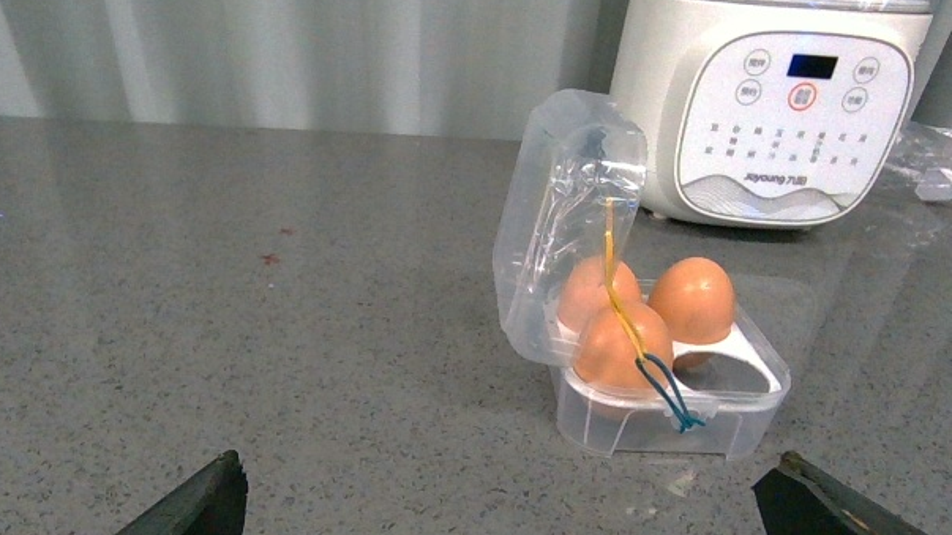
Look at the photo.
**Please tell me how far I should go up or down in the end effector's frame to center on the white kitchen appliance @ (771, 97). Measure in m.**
0.001 up

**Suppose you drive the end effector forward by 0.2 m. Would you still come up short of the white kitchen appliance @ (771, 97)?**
Yes.

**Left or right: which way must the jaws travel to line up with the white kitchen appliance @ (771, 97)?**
right

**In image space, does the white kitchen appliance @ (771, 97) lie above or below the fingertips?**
Above.

